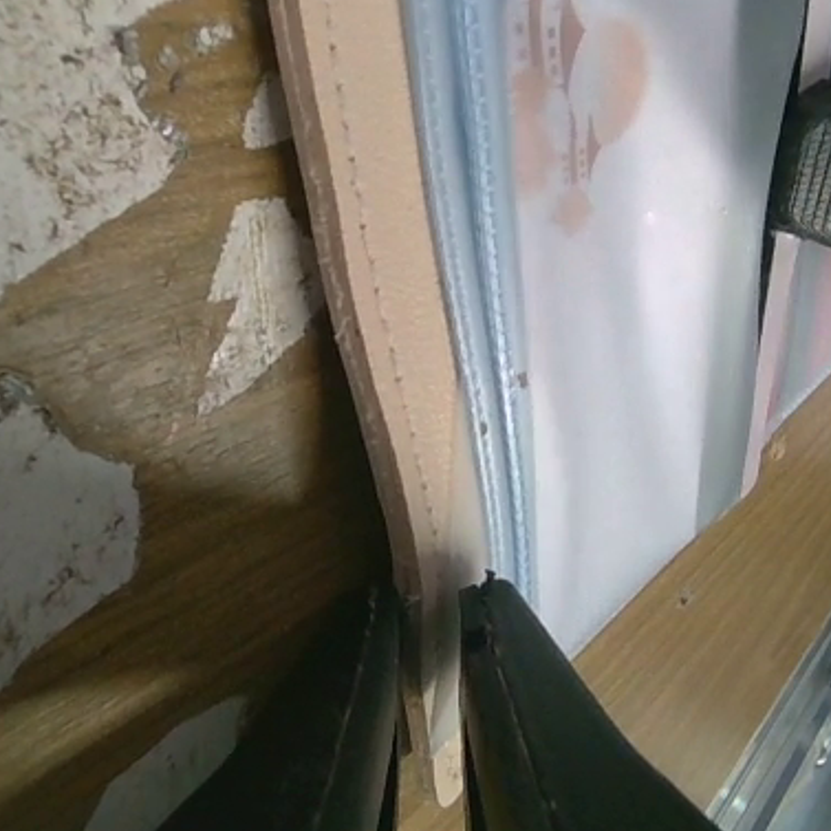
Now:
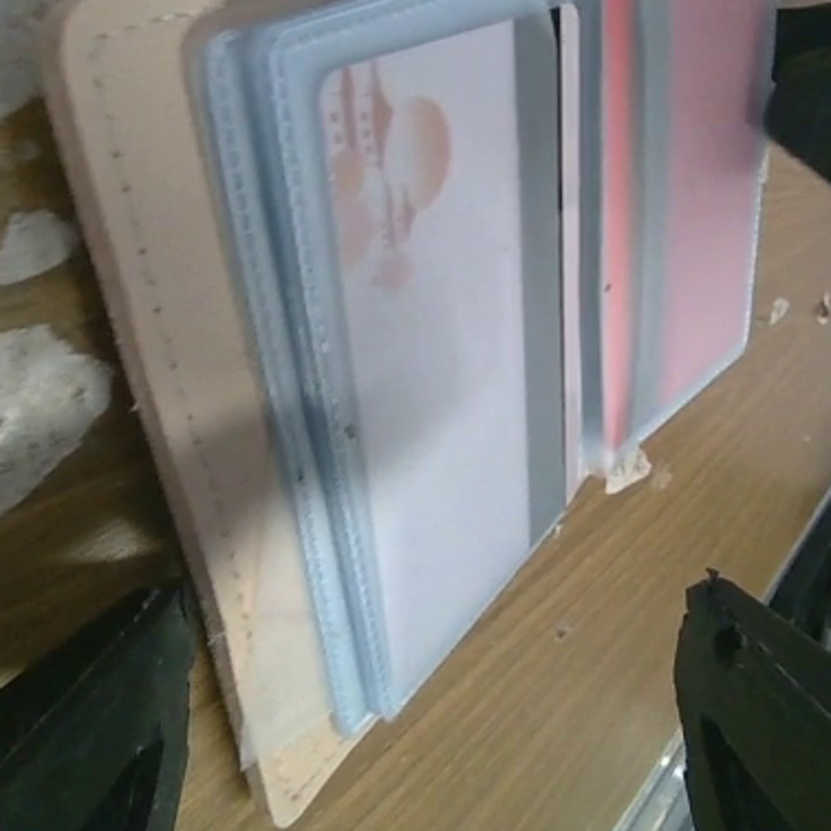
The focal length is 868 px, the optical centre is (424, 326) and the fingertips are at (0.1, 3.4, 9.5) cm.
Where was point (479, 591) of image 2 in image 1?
[634, 573]
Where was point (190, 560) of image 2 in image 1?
[386, 507]
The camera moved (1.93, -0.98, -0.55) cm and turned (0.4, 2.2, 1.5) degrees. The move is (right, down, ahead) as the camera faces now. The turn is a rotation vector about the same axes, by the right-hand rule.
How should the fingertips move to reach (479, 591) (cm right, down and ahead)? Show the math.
Same point in image 1: (634, 573)
Lens distortion: small
With the camera's turn undone = (634, 573) rotated by (-0.4, -2.2, -1.5) degrees = (606, 572)
Shift in x = 606 - 479 = 127 px
Pixels from centre = 606 - 424 = 182 px
Depth = (focal length · move right - pixels from centre · move ahead) / shift = (868 · 1.93 - 182 · (-0.55)) / 127 = (1675.24 - (-100.1)) / 127 = 1775.34 / 127 = 14.0 cm
Right of the camera = (x - centre x) · depth / focal length = (479 - 424) · 14.0 / 868 = 0.9 cm
Down from the camera = (y - centre y) · depth / focal length = (591 - 326) · 14.0 / 868 = 4.3 cm
Offset = (right, down, depth) - fingertips = (0.9, 4.3, 14.0) - (0.1, 3.4, 9.5) = (0.8, 0.9, 4.5) cm
Would closing now pinch that exact spot? no
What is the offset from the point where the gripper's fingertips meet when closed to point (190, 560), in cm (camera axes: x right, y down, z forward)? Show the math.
Same point in image 1: (386, 507)
Lens distortion: small
With the camera's turn undone = (386, 507) rotated by (-0.4, -2.2, -1.5) degrees = (357, 515)
Shift in x = 357 - 190 = 167 px
Pixels from centre = 357 - 424 = -67 px
Depth = (focal length · move right - pixels from centre · move ahead) / shift = (868 · 1.93 - (-67) · (-0.55)) / 167 = (1675.24 - 36.85) / 167 = 1638.39 / 167 = 9.8 cm
Right of the camera = (x - centre x) · depth / focal length = (190 - 424) · 9.8 / 868 = -2.6 cm
Down from the camera = (y - centre y) · depth / focal length = (560 - 326) · 9.8 / 868 = 2.6 cm
Offset = (right, down, depth) - fingertips = (-2.6, 2.6, 9.8) - (0.1, 3.4, 9.5) = (-2.7, -0.8, 0.3) cm
Would closing now pinch that exact spot? maybe
